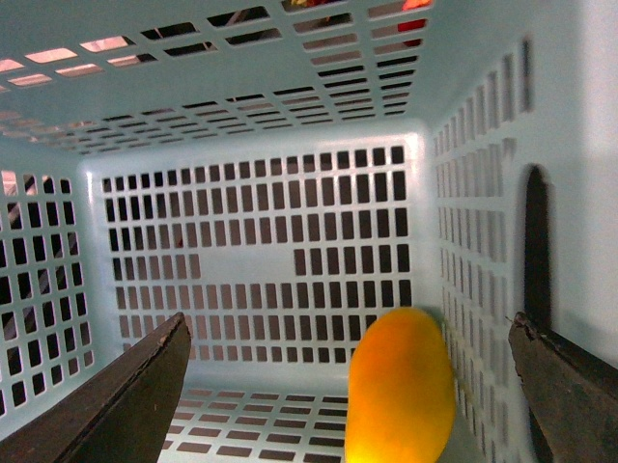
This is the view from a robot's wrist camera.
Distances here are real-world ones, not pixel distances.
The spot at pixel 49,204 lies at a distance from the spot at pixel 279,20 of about 287 millimetres.
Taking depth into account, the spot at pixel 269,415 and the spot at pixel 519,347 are 241 millimetres apart.
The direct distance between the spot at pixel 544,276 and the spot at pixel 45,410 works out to 373 millimetres.
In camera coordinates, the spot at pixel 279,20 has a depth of 147 millimetres.
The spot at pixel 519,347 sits 95 millimetres from the camera.
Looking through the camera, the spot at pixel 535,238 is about 126 millimetres away.
